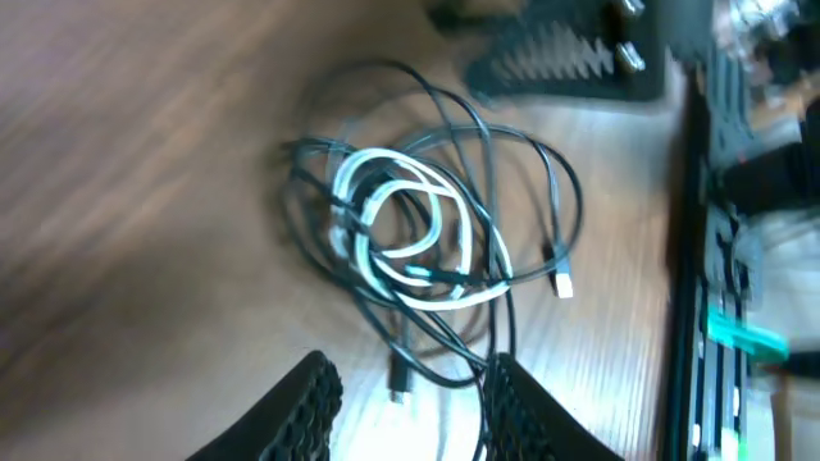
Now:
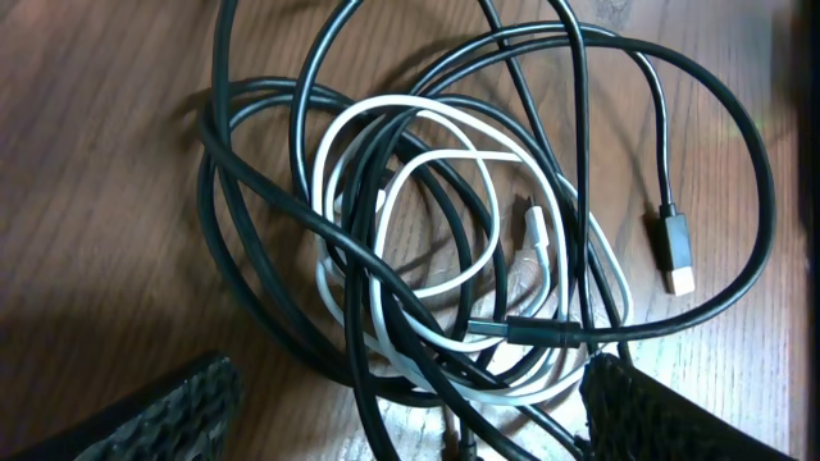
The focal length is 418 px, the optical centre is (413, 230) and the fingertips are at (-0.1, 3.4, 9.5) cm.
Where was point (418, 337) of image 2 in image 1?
[385, 273]
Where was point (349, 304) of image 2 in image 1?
[349, 245]
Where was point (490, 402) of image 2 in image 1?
[417, 307]
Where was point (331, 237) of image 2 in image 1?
[345, 212]
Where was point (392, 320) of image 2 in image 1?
[372, 261]
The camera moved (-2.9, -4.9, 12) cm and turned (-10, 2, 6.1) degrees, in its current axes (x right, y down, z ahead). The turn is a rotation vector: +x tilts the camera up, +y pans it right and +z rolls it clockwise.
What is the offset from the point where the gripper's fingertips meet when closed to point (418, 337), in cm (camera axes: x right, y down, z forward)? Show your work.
Same point in image 1: (385, 273)
Lens distortion: small
Without the rotation = (385, 273) rotated by (10, -2, -6.1) degrees = (371, 204)
Parallax in y = 204 - 337 = -133 px
Pixels from centre = 204 - 230 = -26 px
Depth = (focal length * move down - pixels from centre * move ahead) / parallax = (418 * (-4.9) - (-26) * 12) / (-133) = (-2048.2 - (-312)) / (-133) = -1736.2 / (-133) = 13.1 cm
Right of the camera = (x - centre x) * depth / focal length = (418 - 413) * 13.1 / 418 = 0.2 cm
Down from the camera = (y - centre y) * depth / focal length = (337 - 230) * 13.1 / 418 = 3.4 cm
Offset = (right, down, depth) - fingertips = (0.2, 3.4, 13.1) - (-0.1, 3.4, 9.5) = (0.3, 0.0, 3.6) cm
If I closed now, would that point be between the fingertips? no
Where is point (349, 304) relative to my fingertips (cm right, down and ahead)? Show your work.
Same point in image 1: (349, 245)
Lens distortion: small
Without the rotation = (349, 245) rotated by (10, -2, -6.1) degrees = (331, 179)
Parallax in y = 179 - 304 = -125 px
Pixels from centre = 179 - 230 = -51 px
Depth = (focal length * move down - pixels from centre * move ahead) / parallax = (418 * (-4.9) - (-51) * 12) / (-125) = (-2048.2 - (-612)) / (-125) = -1436.2 / (-125) = 11.5 cm
Right of the camera = (x - centre x) * depth / focal length = (349 - 413) * 11.5 / 418 = -1.8 cm
Down from the camera = (y - centre y) * depth / focal length = (304 - 230) * 11.5 / 418 = 2.0 cm
Offset = (right, down, depth) - fingertips = (-1.8, 2.0, 11.5) - (-0.1, 3.4, 9.5) = (-1.7, -1.4, 2.0) cm
If I closed now, would that point be between the fingertips? no
